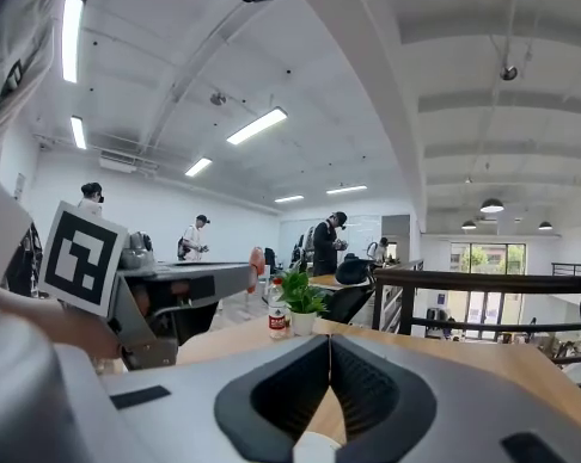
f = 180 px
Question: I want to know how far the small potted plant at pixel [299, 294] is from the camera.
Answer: I'd say 65.3 cm.

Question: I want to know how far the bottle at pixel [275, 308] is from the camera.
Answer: I'd say 61.8 cm.

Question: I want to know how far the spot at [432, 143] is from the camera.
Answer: I'd say 301.7 cm.

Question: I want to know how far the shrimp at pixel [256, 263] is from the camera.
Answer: I'd say 20.5 cm.

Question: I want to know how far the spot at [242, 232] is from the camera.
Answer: I'd say 629.8 cm.

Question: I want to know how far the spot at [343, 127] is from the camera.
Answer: I'd say 335.1 cm.

